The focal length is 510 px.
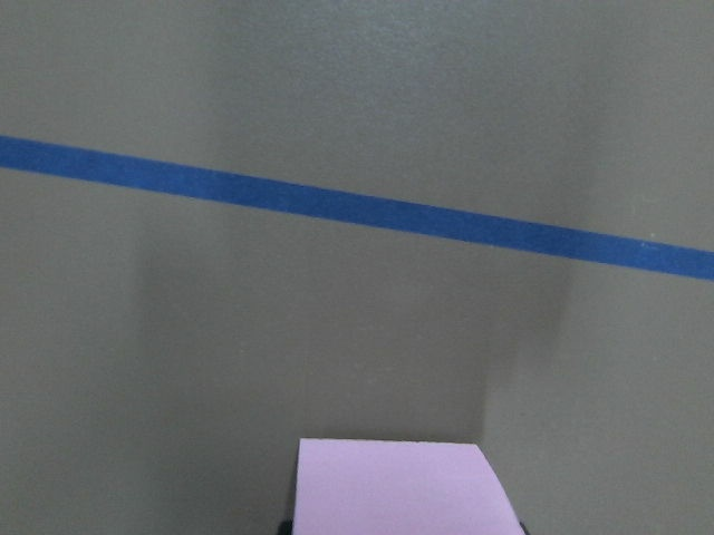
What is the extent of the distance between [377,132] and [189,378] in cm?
10.5

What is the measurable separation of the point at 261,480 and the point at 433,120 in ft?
0.454

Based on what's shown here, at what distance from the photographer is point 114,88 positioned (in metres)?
0.164

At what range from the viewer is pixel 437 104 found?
0.171 meters

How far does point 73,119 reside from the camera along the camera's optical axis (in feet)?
0.539

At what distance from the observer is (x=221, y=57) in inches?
6.48

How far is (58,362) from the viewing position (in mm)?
173

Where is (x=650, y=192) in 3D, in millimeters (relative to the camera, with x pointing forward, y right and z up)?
(179, 102, 26)

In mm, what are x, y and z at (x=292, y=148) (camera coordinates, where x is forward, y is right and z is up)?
(170, -21, 39)

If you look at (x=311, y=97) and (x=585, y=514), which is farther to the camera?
(x=585, y=514)

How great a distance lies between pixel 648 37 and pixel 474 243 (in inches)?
3.55

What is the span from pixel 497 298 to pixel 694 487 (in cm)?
10.8

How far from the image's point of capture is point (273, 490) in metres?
0.183

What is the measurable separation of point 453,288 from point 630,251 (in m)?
0.064

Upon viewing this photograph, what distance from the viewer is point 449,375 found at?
0.182 metres

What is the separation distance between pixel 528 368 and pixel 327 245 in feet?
0.275

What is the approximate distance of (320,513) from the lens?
0.138 m

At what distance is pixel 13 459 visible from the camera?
176 mm

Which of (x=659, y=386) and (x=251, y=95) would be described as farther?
(x=659, y=386)

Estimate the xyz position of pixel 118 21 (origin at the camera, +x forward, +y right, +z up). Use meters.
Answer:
(0.162, -0.075, 0.077)
